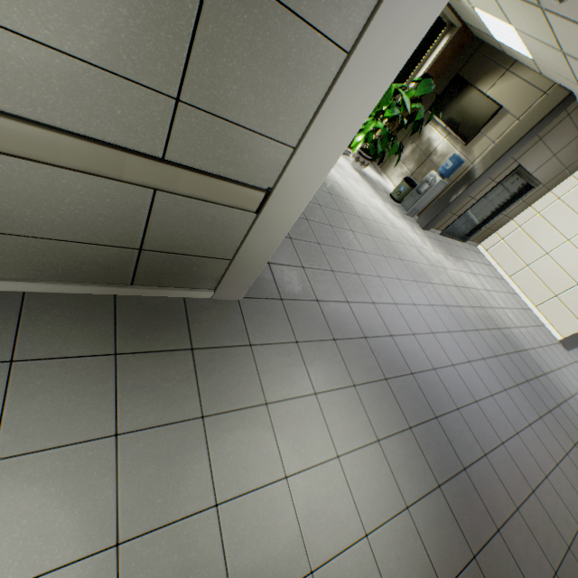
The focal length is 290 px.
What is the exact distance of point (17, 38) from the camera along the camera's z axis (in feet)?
3.22

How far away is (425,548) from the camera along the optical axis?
2184mm

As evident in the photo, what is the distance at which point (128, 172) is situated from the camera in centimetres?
142

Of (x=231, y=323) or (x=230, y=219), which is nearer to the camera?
(x=230, y=219)

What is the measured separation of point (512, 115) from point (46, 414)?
26.8 ft

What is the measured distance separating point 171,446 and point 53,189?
1546mm

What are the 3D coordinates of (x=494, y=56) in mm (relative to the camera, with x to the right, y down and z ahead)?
(4277, -4841, 6016)

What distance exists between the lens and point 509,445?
3.53 metres

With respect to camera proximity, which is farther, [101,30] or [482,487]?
[482,487]

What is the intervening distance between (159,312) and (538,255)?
945cm

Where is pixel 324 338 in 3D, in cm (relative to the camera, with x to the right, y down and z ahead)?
(37, 51, 301)

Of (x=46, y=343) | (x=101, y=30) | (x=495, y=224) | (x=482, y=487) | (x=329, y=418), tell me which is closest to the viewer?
(x=101, y=30)

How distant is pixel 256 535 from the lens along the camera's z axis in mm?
1701

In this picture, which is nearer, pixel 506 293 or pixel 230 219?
pixel 230 219

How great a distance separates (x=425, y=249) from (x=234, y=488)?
5996mm

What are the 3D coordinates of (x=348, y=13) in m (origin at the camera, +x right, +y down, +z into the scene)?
(0.25, -1.16, 1.21)

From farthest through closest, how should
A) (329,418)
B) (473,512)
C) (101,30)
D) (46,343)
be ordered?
(473,512) → (329,418) → (46,343) → (101,30)

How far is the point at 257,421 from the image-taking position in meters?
2.12

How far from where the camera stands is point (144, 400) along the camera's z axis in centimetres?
183

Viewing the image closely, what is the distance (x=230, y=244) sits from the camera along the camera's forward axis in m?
2.12

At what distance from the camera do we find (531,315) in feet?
24.3

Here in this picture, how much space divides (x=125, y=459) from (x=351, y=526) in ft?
5.14

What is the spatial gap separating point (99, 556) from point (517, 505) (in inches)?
147
